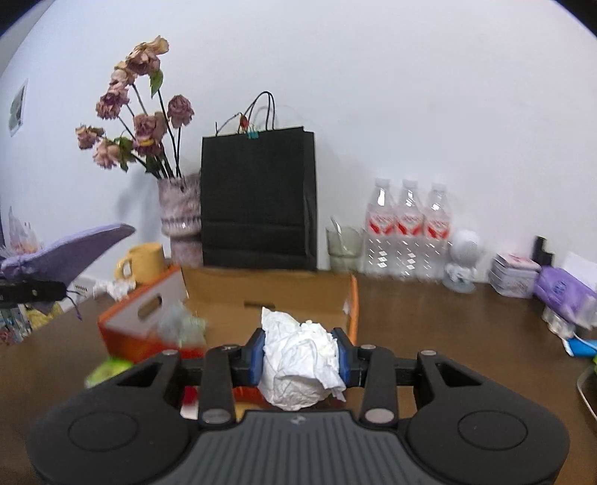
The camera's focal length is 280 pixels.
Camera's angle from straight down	75°
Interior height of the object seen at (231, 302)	71 mm
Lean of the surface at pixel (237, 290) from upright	1°
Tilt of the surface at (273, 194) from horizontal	87°
